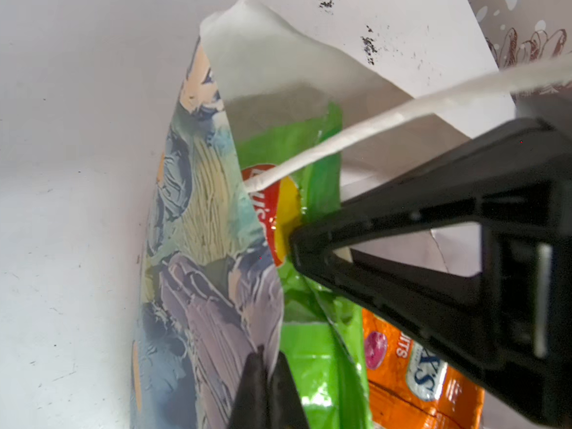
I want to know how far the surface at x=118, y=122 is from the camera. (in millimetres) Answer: The camera is 337 millimetres from the surface at x=118, y=122.
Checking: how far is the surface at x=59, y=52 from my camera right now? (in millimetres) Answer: The surface at x=59, y=52 sits about 325 millimetres away.
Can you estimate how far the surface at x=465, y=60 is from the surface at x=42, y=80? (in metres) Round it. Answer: Around 0.65 metres, point to point.
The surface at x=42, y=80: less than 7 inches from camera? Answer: No.
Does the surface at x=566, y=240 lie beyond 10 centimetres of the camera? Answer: No.
